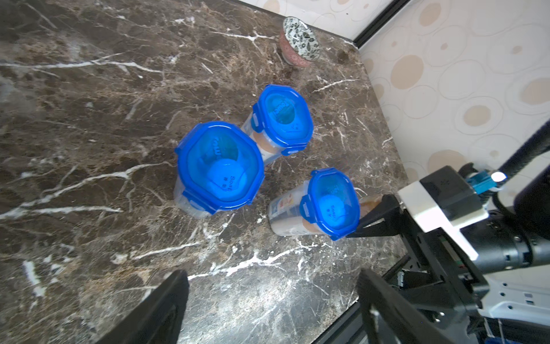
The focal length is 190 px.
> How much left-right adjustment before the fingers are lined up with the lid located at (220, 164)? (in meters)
The horizontal offset in the image from the tool tip to the lid located at (220, 164) is 0.050 meters left.
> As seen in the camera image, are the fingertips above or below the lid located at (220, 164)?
In the camera image, the fingertips are below the lid located at (220, 164).
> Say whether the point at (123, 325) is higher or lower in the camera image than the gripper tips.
The point at (123, 325) is lower in the camera image.
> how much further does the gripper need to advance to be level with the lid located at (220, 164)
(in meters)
The approach depth from the fingertips to the lid located at (220, 164) is about 0.107 meters.
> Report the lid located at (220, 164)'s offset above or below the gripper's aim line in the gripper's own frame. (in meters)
In the gripper frame, the vertical correction needed to align with the lid located at (220, 164) is 0.010 meters up.
